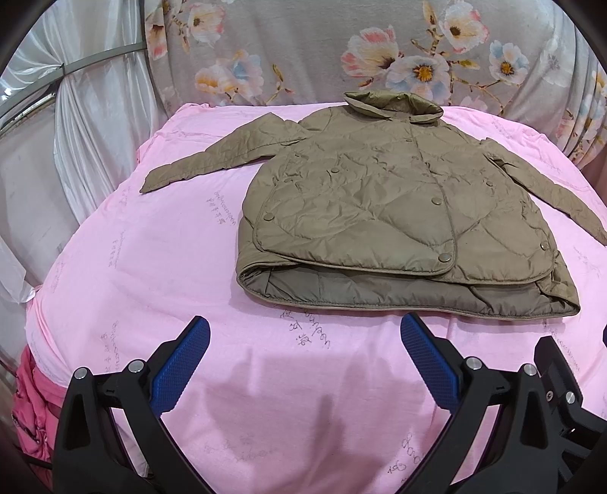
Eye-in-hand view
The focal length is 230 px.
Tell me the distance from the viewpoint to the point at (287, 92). Somewhere near 67.0 cm.
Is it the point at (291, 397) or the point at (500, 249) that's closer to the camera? Should be the point at (291, 397).
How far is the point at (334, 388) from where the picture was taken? Roughly 16.9 cm from the viewpoint.
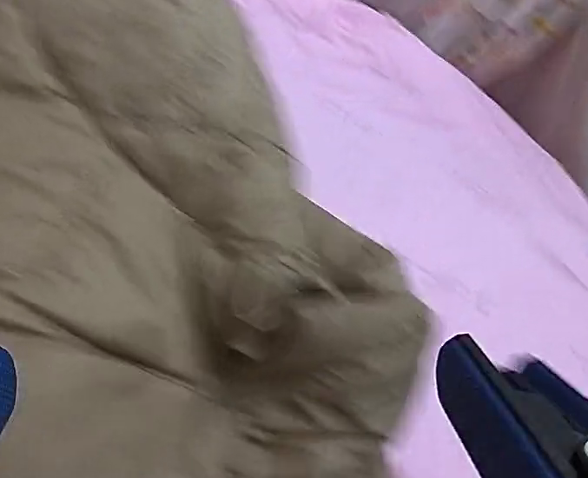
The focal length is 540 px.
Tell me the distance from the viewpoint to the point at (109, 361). Somewhere near 17.3 cm.
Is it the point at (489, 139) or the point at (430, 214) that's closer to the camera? Should be the point at (430, 214).
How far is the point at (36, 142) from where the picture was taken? Roughly 18.8 cm from the viewpoint.
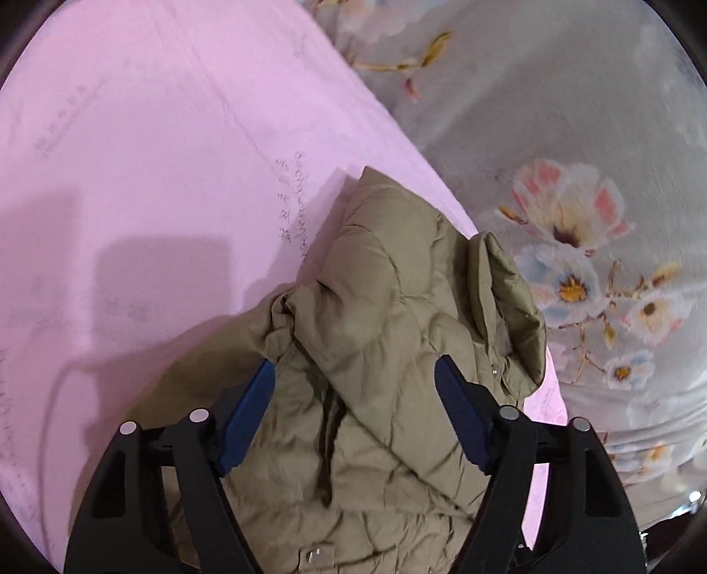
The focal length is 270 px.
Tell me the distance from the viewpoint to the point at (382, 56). Somewhere near 29.5 cm.
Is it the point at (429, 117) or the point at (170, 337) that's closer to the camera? Should be the point at (170, 337).
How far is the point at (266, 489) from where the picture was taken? Roughly 10.3 cm from the viewpoint.
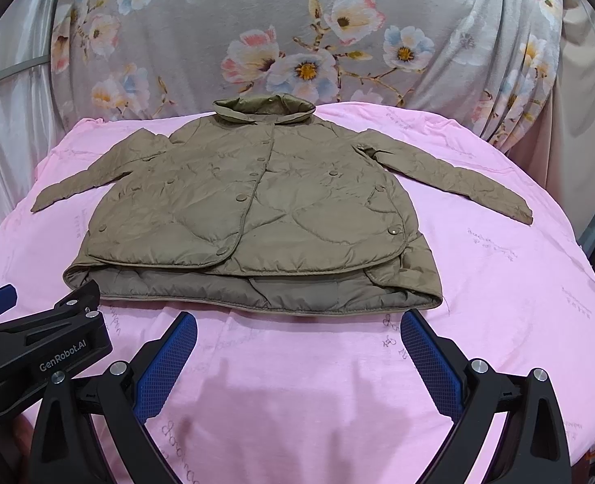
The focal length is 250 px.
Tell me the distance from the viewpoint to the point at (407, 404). Somewhere near 16.2 cm.
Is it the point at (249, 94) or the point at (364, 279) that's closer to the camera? Should be the point at (364, 279).
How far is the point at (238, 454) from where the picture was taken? Roughly 13.3 cm from the viewpoint.
